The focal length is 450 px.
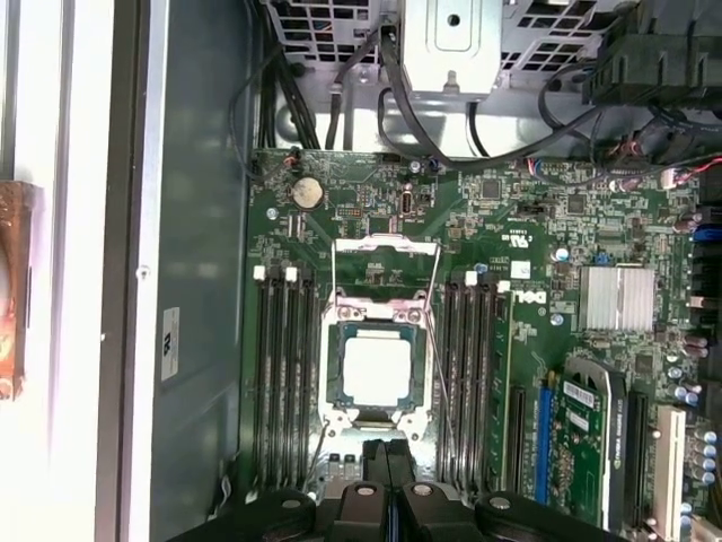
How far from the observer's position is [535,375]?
30.3cm

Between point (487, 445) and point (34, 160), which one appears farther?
point (34, 160)

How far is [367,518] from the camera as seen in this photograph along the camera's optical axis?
9.3 cm

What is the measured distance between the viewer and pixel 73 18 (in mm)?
322

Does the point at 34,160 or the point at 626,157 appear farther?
the point at 34,160

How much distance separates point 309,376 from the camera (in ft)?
0.990

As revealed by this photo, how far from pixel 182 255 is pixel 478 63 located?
170 mm

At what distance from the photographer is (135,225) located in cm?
15.2

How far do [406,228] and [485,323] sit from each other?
83 millimetres

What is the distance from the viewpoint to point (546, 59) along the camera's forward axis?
0.955 feet

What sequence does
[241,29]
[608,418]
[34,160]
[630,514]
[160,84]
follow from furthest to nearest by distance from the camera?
[34,160]
[630,514]
[241,29]
[608,418]
[160,84]

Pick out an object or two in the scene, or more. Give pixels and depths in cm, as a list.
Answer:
- cpu (375,370): 29.5 cm
- motherboard (498,225): 30.3 cm

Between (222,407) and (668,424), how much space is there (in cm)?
29.0

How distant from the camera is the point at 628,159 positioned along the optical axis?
0.297m

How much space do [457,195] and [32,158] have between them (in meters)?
0.308

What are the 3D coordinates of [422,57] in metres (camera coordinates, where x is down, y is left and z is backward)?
(-0.109, -0.031, -0.220)

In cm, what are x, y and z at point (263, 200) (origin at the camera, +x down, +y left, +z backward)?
(-5.2, 6.5, -30.3)

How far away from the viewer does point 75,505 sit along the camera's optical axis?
0.325 metres
